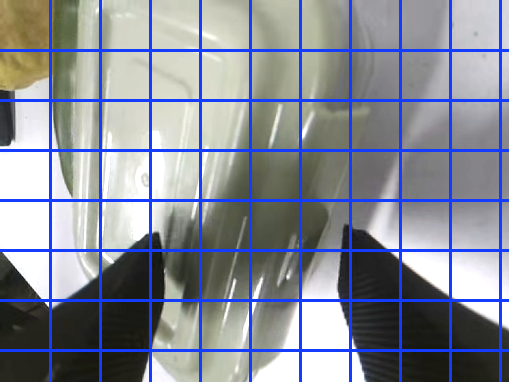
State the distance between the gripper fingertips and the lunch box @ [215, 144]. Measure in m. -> 0.038 meters
